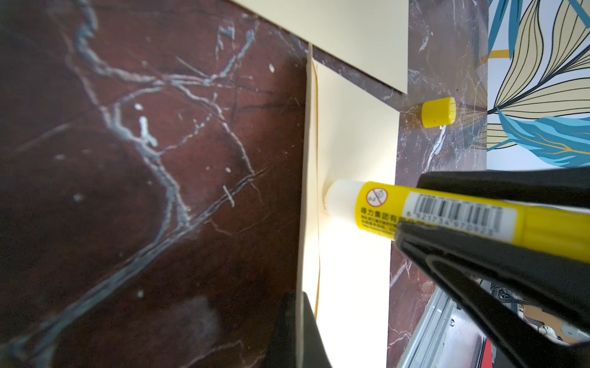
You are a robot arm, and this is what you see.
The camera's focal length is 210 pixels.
[request] How much do the fingers need to go left or right to get in line with the uncapped glue stick at (446,212)? Measure in m. Answer in a sentence.
[reply] Taken left-right from the claw, the uncapped glue stick at (446,212) is located 0.058 m right.
[request] is the yellow cap at (438,112) left of the jaws
[reply] No.
[request] How much farther forward along the approach axis is the yellow cap at (438,112) than the fingertips? Measure in m. Answer in a sentence.
[reply] Projected onto the approach axis, the distance from the fingertips to the yellow cap at (438,112) comes to 0.154 m.
